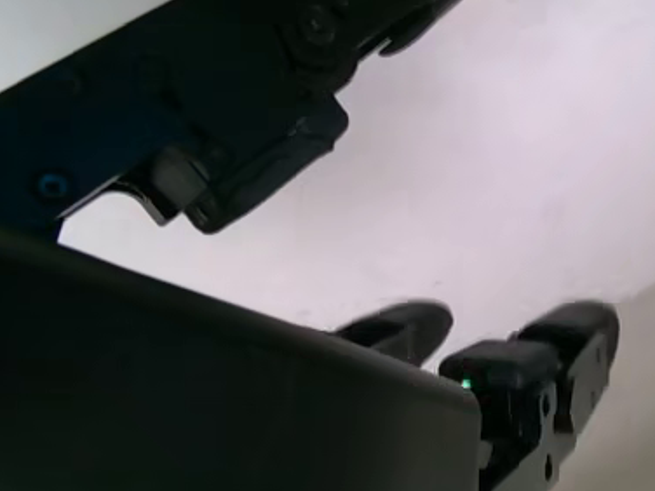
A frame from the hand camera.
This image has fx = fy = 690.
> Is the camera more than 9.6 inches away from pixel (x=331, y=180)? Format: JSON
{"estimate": true}
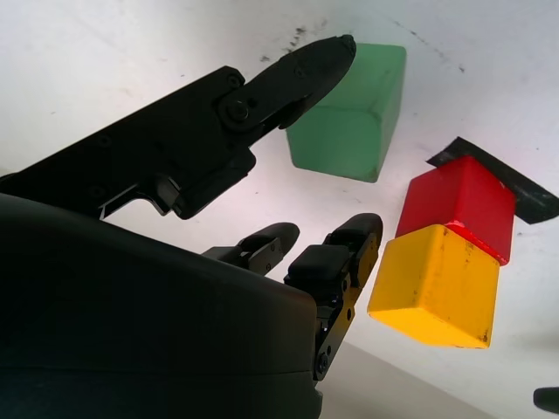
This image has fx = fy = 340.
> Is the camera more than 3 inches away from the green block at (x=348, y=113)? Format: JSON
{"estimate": true}
